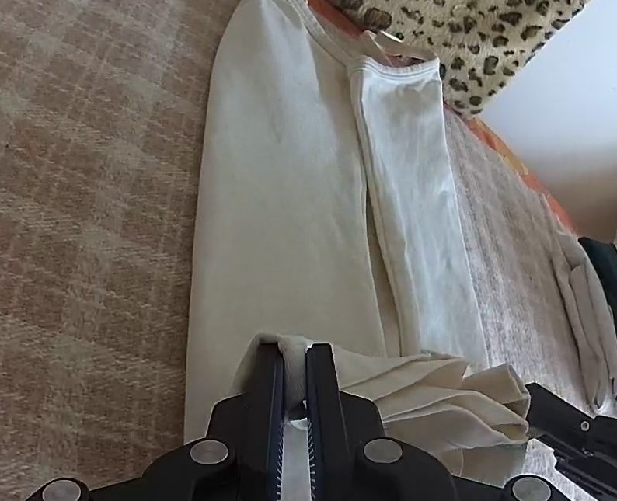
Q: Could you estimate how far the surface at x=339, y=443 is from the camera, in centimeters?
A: 8.4 centimeters
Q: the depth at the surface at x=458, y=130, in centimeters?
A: 45.2 centimeters
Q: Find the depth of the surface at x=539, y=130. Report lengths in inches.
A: 26.5 inches
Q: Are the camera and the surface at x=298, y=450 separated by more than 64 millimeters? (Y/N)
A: Y
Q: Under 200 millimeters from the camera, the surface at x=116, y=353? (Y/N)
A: Y
